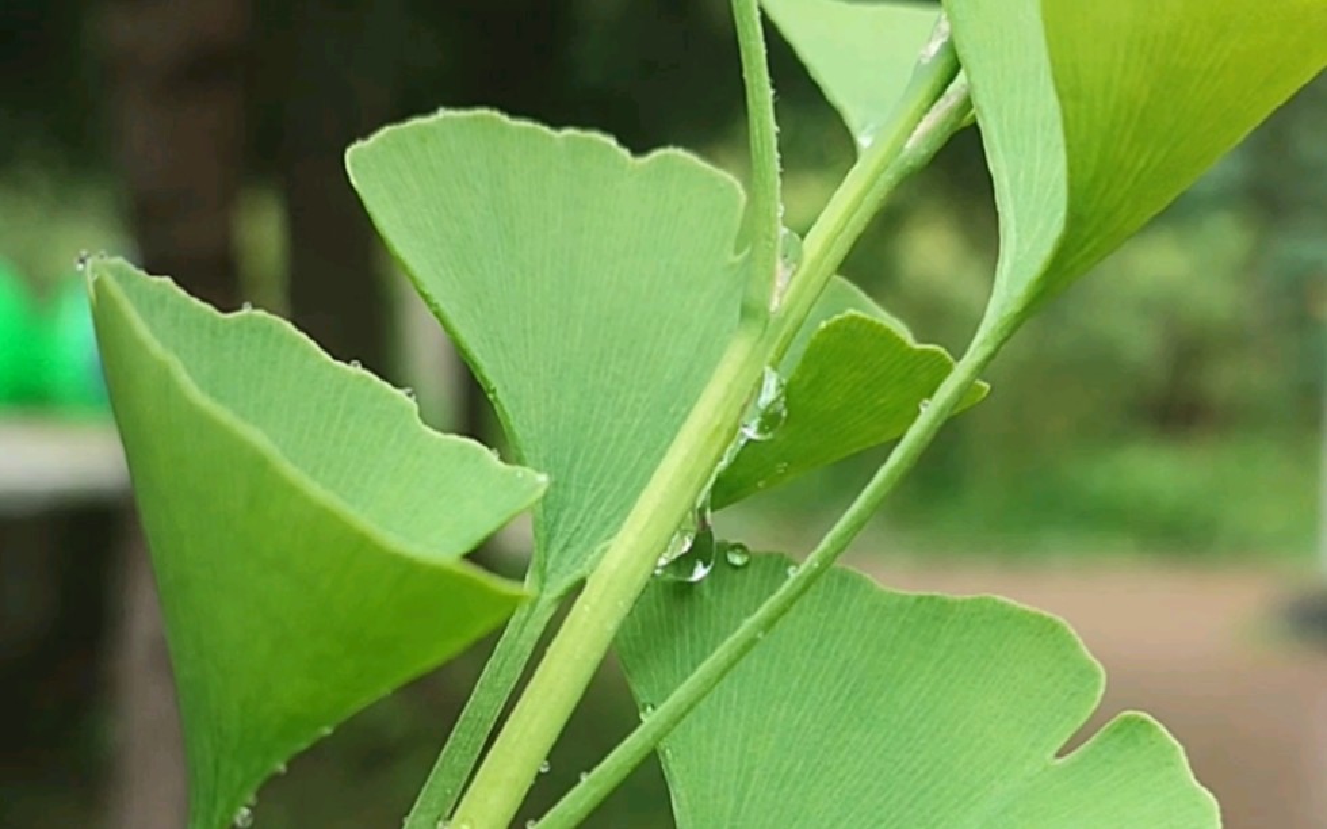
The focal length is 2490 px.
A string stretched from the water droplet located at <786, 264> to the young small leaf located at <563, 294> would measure 0.03m.
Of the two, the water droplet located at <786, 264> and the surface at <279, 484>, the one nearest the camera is the surface at <279, 484>.
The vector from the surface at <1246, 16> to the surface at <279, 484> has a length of 0.08m.
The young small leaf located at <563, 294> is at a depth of 0.23m.
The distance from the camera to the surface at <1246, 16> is 0.19m.
